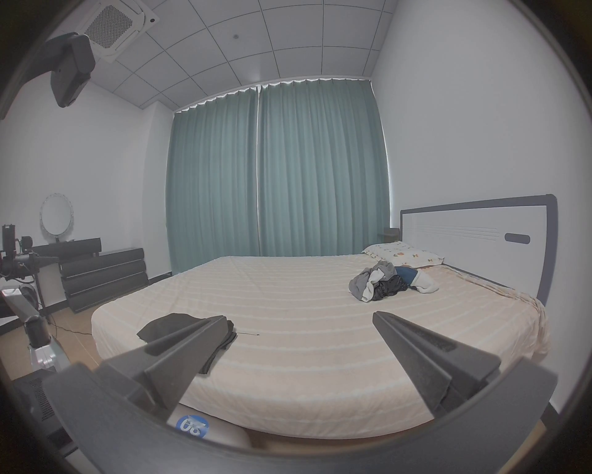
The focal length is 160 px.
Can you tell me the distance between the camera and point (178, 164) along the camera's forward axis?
6.761 ft

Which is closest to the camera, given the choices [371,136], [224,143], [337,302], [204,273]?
[337,302]

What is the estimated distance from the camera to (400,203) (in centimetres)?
158.8

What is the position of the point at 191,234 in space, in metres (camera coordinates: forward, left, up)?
(2.136, 1.554, 0.035)

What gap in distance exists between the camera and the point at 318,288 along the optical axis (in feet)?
2.66

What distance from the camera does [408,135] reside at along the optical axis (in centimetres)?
121.3

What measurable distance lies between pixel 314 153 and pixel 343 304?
1.82 m

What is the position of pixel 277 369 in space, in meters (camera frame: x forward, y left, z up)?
(0.322, 0.044, -0.323)

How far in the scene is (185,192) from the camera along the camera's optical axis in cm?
208.5

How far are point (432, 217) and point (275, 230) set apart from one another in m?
1.67

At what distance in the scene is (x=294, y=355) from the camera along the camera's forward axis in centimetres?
37.1

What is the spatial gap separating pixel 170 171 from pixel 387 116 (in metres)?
3.25

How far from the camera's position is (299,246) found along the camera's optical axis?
200.9 cm

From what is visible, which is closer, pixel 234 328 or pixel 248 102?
pixel 234 328

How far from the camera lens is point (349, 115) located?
1.75m

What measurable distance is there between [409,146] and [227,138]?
2.27 metres

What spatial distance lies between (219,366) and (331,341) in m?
0.32

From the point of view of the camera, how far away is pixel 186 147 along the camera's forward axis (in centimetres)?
202.5

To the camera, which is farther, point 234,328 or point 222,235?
point 222,235

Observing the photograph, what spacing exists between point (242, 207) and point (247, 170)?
0.49 meters

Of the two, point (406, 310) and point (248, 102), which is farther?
point (248, 102)

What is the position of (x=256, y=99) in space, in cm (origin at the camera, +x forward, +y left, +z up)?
(184.8, 57.6, 199.8)

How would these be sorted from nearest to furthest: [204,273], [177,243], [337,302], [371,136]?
1. [337,302]
2. [204,273]
3. [371,136]
4. [177,243]
